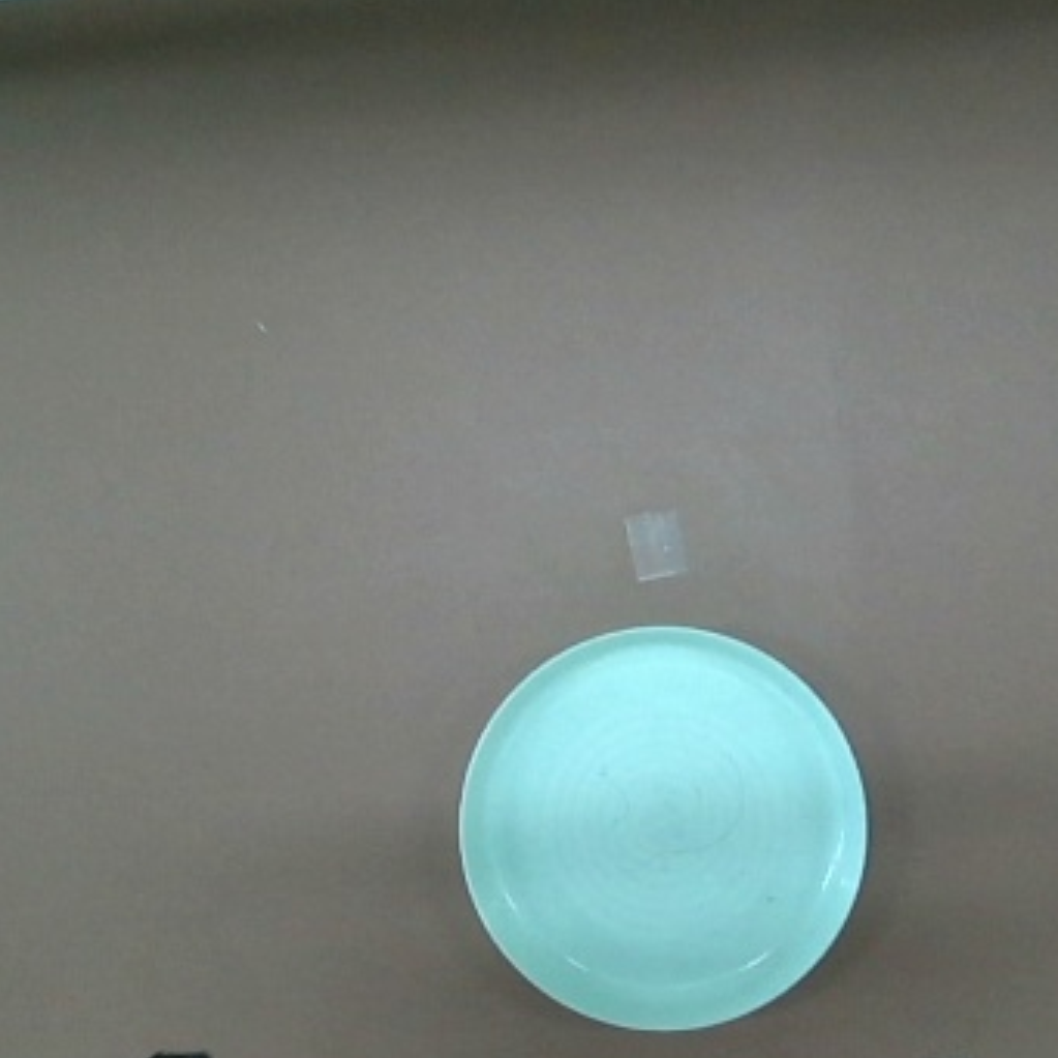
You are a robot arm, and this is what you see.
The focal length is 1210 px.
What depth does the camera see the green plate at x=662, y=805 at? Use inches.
21.9
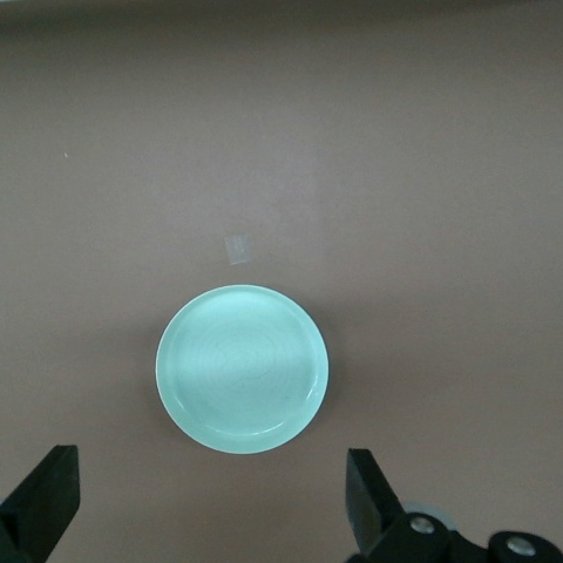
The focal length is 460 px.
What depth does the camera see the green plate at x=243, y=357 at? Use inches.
19.7
